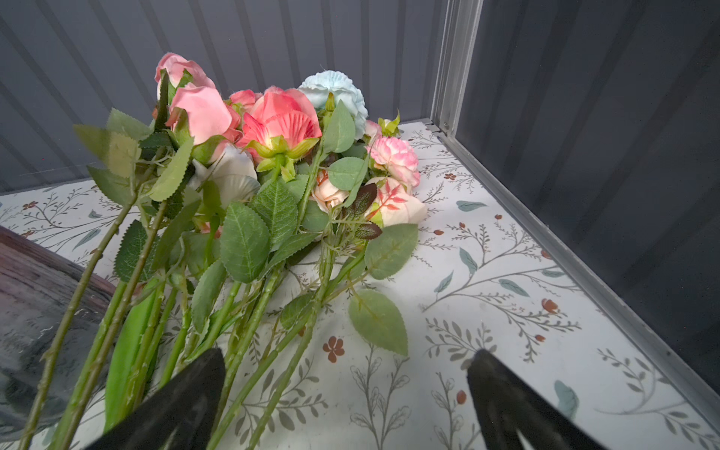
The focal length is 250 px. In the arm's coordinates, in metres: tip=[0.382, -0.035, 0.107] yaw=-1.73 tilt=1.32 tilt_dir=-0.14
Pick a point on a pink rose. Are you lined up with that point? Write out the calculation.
Pink rose: at (393, 155)
Spot straight below the gripper: (353, 429)
Error right in the picture ≈ 0.047 m
Error up in the picture ≈ 0.183 m
Picture right, in the arm's axes = (cos(yaw), sin(yaw)) = (cos(-1.73), sin(-1.73)) = (-0.159, -0.987)
Picture up, in the arm's axes = (-sin(yaw), cos(yaw)) = (0.987, -0.159)
Move = error right * picture right + error up * picture up = 0.047 * (-0.159, -0.987) + 0.183 * (0.987, -0.159) = (0.173, -0.075) m
New position = tip + move = (0.382, -0.035) + (0.173, -0.075) = (0.555, -0.110) m
Distance to move = sqrt(0.173^2 + (-0.075)^2) = 0.189 m
Lined up (within 0.02 m)? 0.189 >= 0.02, so no
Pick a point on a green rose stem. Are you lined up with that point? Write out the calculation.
Green rose stem: at (66, 430)
Spot straight below the gripper: (353, 429)
Error right in the picture ≈ -0.145 m
Error up in the picture ≈ -0.007 m
Picture right, in the arm's axes = (cos(yaw), sin(yaw)) = (cos(-1.73), sin(-1.73)) = (-0.159, -0.987)
Picture up, in the arm's axes = (-sin(yaw), cos(yaw)) = (0.987, -0.159)
Move = error right * picture right + error up * picture up = -0.145 * (-0.159, -0.987) + (-0.007) * (0.987, -0.159) = (0.016, 0.144) m
New position = tip + move = (0.382, -0.035) + (0.016, 0.144) = (0.398, 0.109) m
Distance to move = sqrt(0.016^2 + 0.144^2) = 0.145 m
Lined up (within 0.02 m)? 0.145 >= 0.02, so no
